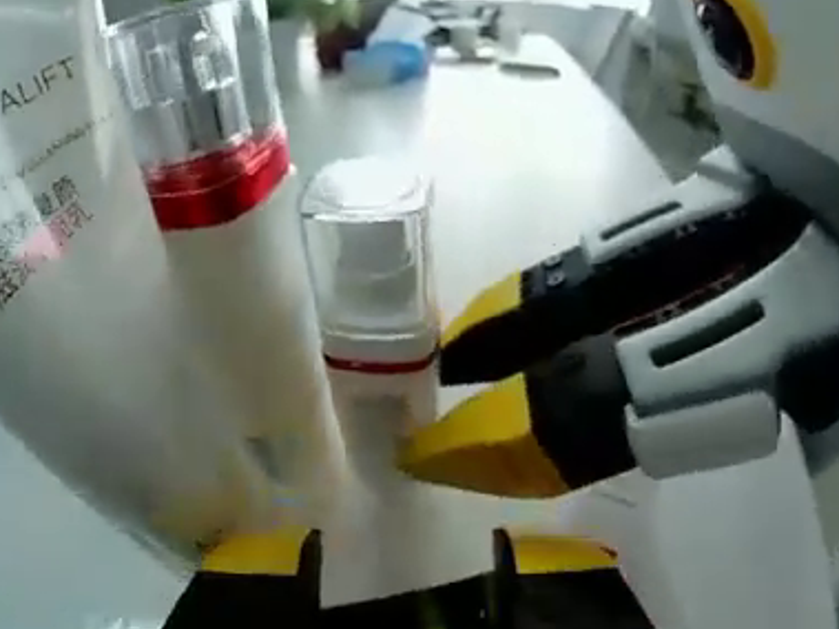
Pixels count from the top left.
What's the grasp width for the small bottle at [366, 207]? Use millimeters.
I'd say 27 millimeters.
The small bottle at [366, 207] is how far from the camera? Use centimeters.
About 9.2 centimeters from the camera.
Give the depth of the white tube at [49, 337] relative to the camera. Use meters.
About 0.054 meters from the camera.
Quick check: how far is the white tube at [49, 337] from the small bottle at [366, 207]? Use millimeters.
I'd say 63 millimeters.
